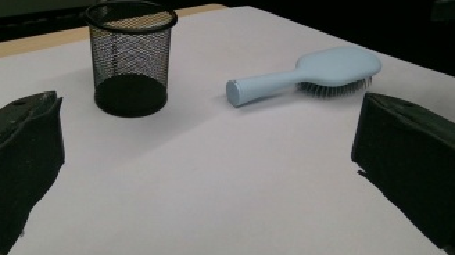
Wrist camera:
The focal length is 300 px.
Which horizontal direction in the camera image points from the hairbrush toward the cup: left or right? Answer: left
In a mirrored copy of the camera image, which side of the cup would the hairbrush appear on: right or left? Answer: left
